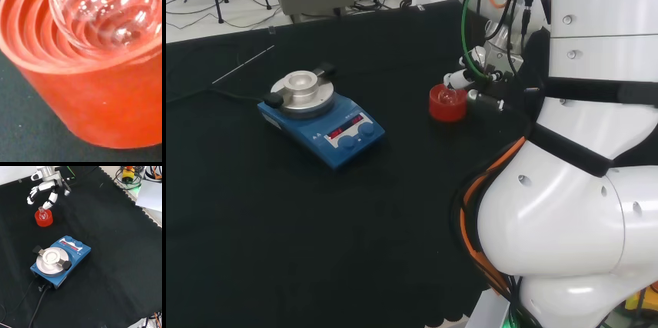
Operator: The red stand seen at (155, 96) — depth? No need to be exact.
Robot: 15 centimetres, roughly.
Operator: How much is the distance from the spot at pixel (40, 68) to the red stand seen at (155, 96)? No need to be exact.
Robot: Estimated: 4 centimetres.
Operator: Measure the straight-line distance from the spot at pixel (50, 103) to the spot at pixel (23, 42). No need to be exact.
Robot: I'd say 3 centimetres.
